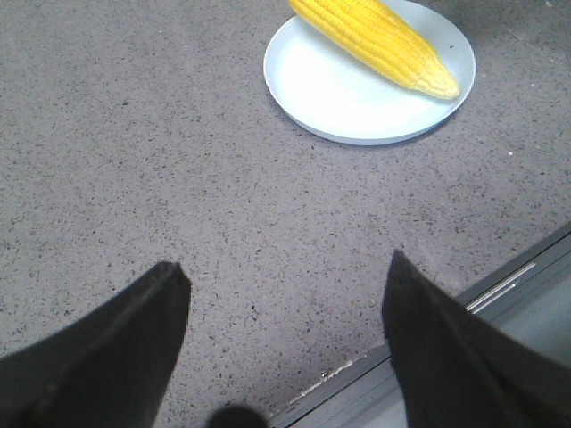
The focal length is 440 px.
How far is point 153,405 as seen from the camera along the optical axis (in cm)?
9.8

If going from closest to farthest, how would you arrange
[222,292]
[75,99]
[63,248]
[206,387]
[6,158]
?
[206,387], [222,292], [63,248], [6,158], [75,99]

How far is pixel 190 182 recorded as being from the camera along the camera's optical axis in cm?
35.4

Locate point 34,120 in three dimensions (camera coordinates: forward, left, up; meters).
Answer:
(0.406, 0.231, 0.067)

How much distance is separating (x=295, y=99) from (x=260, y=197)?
10.1cm

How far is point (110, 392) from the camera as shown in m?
0.079

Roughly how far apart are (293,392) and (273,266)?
83 millimetres

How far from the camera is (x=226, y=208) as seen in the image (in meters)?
0.339

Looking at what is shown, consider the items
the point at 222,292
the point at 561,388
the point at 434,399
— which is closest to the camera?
the point at 561,388

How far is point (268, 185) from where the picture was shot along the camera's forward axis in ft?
1.139

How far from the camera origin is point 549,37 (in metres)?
0.414

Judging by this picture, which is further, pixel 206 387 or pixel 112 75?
pixel 112 75

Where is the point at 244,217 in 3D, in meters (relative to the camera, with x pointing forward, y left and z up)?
(0.333, 0.032, -0.017)

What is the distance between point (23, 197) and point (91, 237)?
77 millimetres

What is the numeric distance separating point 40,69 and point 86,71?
5.0 cm

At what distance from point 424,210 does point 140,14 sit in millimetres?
371

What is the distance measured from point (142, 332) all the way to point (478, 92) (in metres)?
0.372

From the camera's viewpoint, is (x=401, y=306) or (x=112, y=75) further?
(x=112, y=75)

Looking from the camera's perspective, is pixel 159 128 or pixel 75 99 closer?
pixel 159 128

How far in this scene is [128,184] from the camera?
0.358 meters

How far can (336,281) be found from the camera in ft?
0.983

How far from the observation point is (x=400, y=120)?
368mm

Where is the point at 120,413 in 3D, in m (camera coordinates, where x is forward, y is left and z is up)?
(0.084, 0.031, -0.041)
